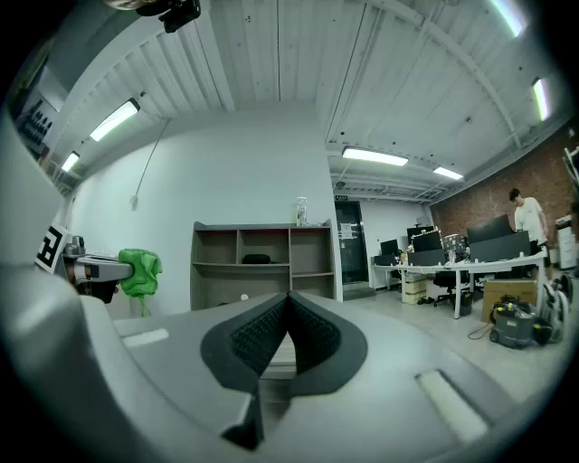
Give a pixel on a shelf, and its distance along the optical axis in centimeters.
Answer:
<263, 264>, 75.3 centimeters
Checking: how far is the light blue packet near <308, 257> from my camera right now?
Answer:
no light blue packet in view
